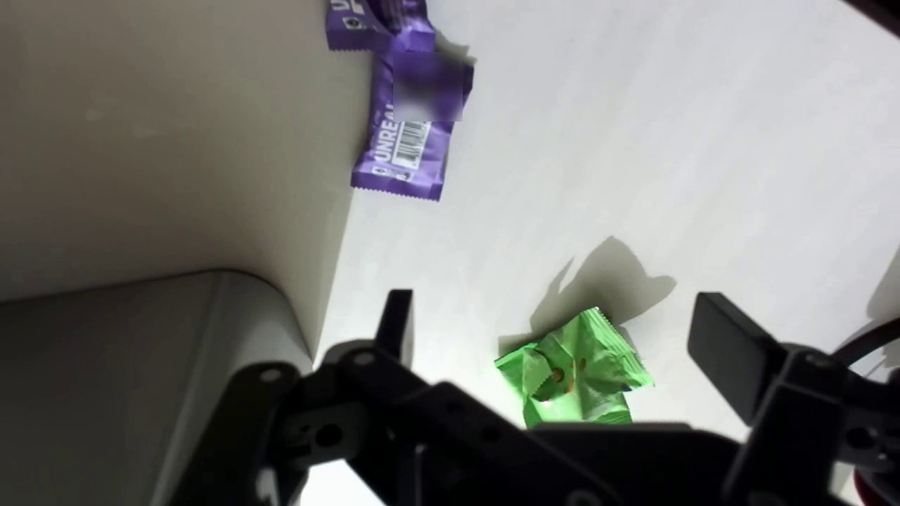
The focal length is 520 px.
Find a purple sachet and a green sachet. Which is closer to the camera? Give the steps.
Purple sachet: at (370, 25), depth ≈ 21.9 cm
Green sachet: at (573, 371), depth ≈ 33.5 cm
Comparison: 21.9 < 33.5
Closer: purple sachet
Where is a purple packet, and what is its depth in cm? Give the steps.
Pixel: (401, 164)
Endpoints: (400, 194), (426, 53)
Size in pixels = √((426 − 400)² + (194 − 53)²) = 143 px
True size ≈ 7.3 cm
Depth = focal length × true size ÷ size in pixels = 520 × 7.3 ÷ 143 = 26.5 cm
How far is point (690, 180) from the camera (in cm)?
30.8
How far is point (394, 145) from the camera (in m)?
0.252
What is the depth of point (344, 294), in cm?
32.0
